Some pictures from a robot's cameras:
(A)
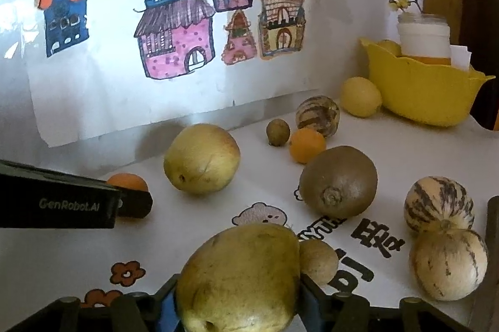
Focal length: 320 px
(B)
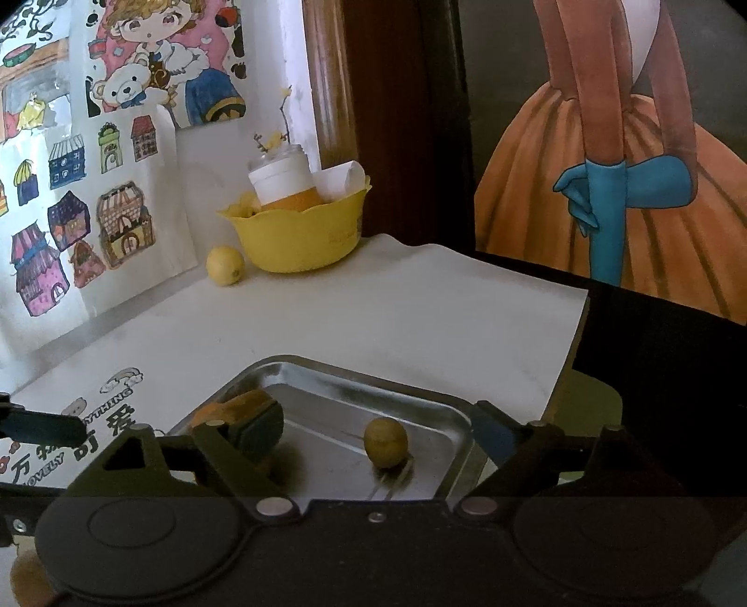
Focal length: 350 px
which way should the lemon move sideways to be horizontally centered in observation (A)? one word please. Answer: left
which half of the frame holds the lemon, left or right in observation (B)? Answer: left
